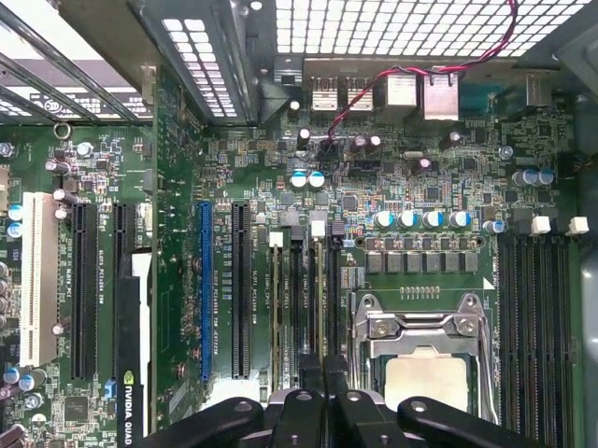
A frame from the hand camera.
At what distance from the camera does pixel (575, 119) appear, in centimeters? About 20.7 cm
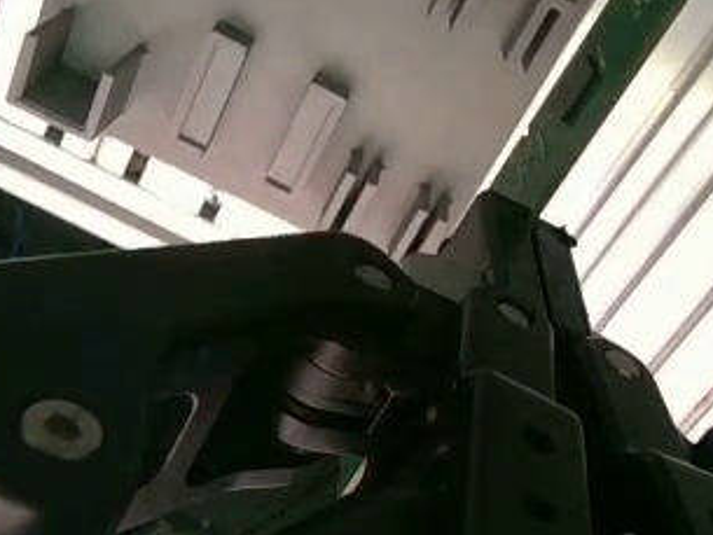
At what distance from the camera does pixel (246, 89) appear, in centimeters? About 42.5 cm
